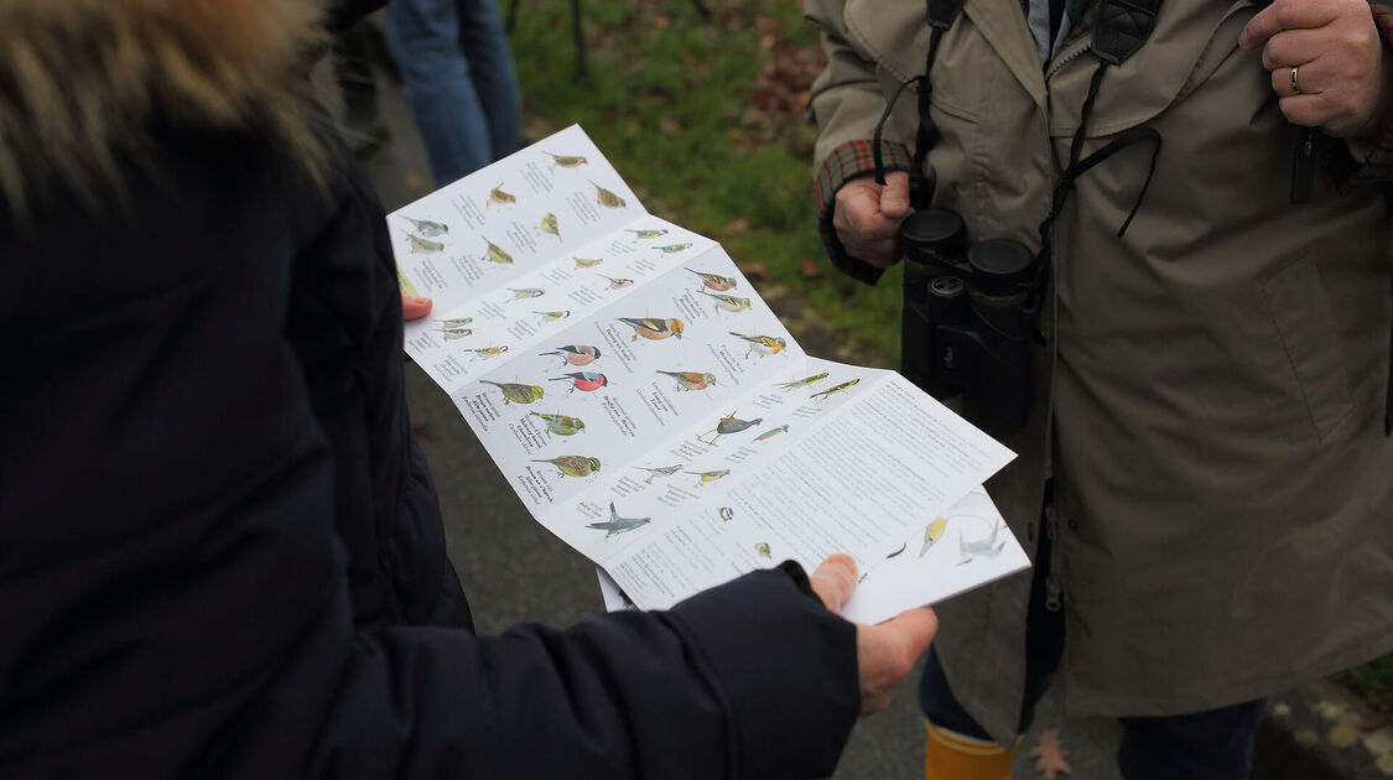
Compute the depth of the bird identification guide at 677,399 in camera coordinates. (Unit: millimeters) I'd estimate 858 millimeters.
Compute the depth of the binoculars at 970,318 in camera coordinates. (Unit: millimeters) I'd estimate 976 millimeters.
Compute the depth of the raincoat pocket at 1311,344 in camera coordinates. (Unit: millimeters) I'd estimate 909 millimeters.
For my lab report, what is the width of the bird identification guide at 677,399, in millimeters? I'd say 182 millimeters.
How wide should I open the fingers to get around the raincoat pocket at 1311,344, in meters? Roughly 0.033 meters.
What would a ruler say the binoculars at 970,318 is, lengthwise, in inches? About 6.2 inches, I think.
